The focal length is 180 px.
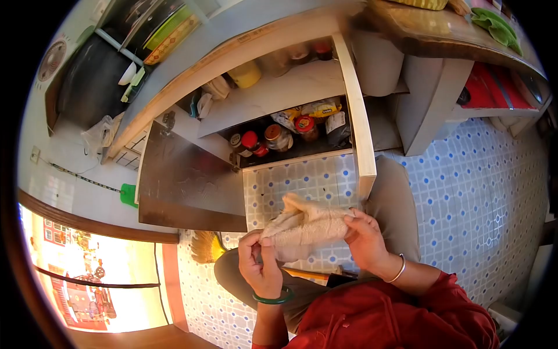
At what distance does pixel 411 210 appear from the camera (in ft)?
1.020

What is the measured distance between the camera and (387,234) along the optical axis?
1.013ft

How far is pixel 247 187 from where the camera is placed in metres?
1.019

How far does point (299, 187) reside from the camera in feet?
2.962

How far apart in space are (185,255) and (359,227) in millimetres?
1274

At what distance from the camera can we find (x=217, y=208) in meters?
0.685

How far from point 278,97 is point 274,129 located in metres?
0.215

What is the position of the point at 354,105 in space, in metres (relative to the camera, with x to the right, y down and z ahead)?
(0.081, -0.087, 0.205)

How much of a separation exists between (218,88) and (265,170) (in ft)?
1.708

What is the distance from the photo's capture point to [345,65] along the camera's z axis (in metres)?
0.228

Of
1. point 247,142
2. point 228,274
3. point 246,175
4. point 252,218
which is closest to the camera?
point 228,274

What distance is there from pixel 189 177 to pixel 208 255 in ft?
2.072

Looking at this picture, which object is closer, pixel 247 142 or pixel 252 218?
pixel 247 142

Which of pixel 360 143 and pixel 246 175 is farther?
pixel 246 175

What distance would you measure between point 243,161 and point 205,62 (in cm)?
74.4

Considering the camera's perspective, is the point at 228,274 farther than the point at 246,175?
No

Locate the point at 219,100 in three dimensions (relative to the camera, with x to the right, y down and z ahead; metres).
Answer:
(-0.324, -0.335, 0.722)

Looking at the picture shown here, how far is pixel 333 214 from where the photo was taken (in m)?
0.291

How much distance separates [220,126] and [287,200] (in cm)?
45.4

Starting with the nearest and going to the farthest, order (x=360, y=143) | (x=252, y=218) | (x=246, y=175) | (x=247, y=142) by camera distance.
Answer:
1. (x=360, y=143)
2. (x=247, y=142)
3. (x=252, y=218)
4. (x=246, y=175)

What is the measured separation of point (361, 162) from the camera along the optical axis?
0.183 m

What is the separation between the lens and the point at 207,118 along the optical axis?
0.712m

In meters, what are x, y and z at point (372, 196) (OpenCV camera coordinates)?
(0.162, 0.044, 0.323)
